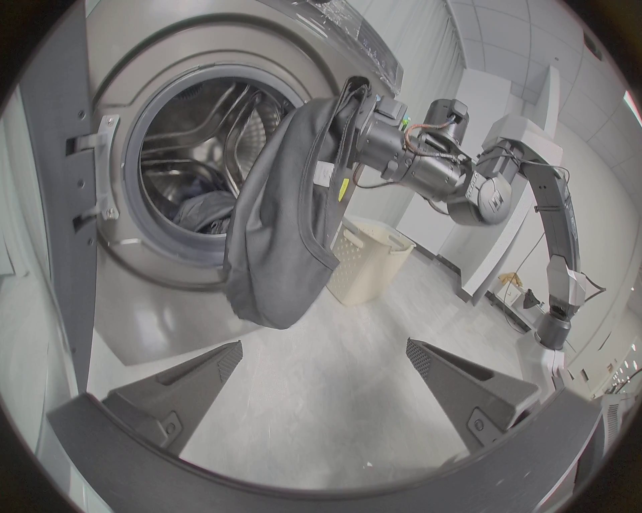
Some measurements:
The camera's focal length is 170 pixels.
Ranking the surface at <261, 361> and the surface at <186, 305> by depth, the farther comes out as the surface at <261, 361>.
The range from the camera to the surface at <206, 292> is twelve inches.
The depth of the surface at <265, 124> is eighteen inches.
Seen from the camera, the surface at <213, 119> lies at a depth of thirteen inches.
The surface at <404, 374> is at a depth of twenty-two inches.
